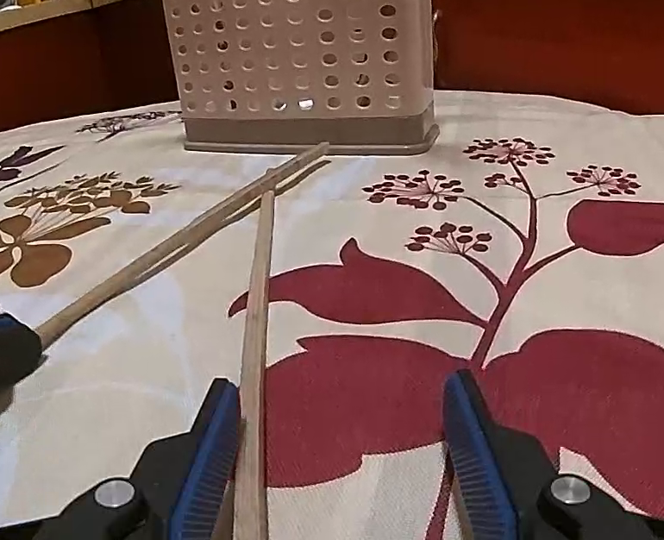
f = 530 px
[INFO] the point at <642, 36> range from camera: 48.0 cm
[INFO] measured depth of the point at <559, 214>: 23.2 cm
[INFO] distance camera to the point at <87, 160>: 39.4 cm
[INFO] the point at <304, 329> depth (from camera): 17.3 cm
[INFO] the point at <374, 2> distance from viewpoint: 27.7 cm
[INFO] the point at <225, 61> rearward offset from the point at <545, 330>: 17.1 cm
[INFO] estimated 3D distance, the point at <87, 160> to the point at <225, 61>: 15.1 cm
